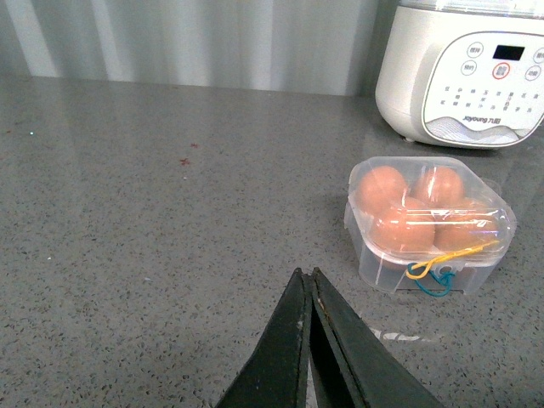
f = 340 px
- For the point at column 366, row 215 and the point at column 258, row 378, which is farther from the camera?
- The point at column 366, row 215.
- Report the depth value at the point at column 151, row 70.
- Approx. 680 mm.
- Say the depth of the point at column 244, row 296.
- Approx. 228 mm.
- How far is the point at column 359, row 51 from where the picture was taken?
- Approx. 637 mm.
